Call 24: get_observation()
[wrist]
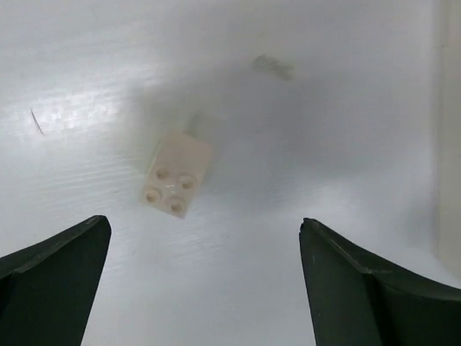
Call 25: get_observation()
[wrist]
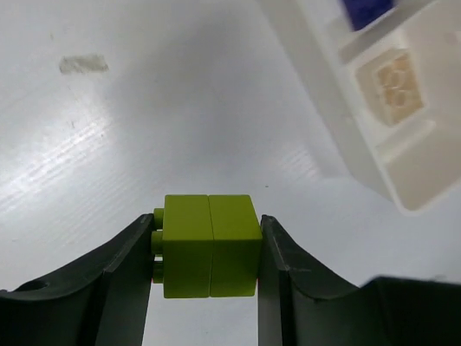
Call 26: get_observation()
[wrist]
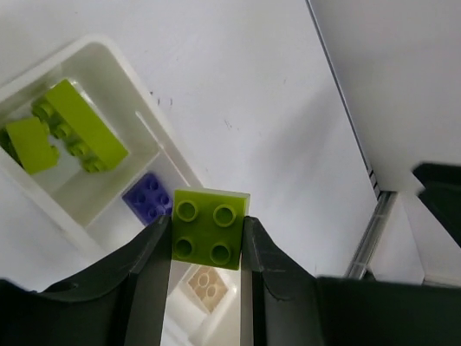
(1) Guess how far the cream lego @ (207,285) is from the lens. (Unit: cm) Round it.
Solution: 31 centimeters
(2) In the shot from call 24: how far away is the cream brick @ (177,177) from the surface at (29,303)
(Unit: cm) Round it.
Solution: 13 centimeters
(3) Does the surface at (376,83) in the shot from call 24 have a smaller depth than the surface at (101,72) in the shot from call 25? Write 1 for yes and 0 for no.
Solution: 0
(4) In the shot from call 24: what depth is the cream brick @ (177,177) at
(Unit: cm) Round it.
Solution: 20 centimeters
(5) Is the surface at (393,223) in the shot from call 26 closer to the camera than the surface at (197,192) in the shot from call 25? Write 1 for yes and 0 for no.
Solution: 0
